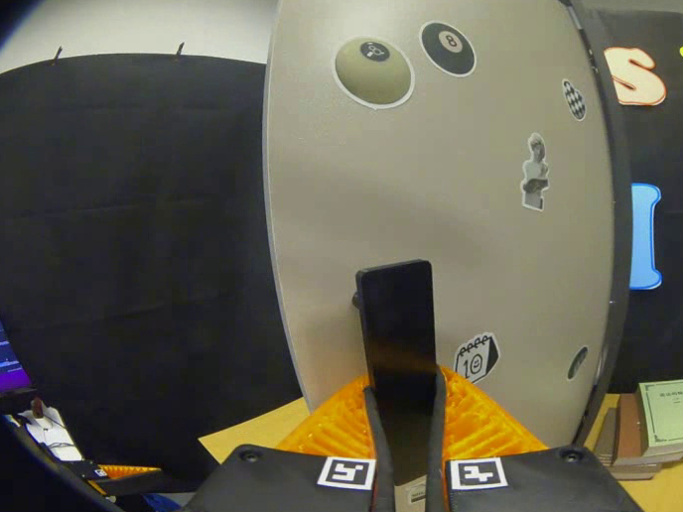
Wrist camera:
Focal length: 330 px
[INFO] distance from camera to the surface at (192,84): 93.5 centimetres.
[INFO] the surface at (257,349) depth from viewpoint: 114.4 centimetres.
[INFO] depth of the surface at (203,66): 94.7 centimetres.
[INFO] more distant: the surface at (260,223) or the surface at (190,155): The surface at (260,223).
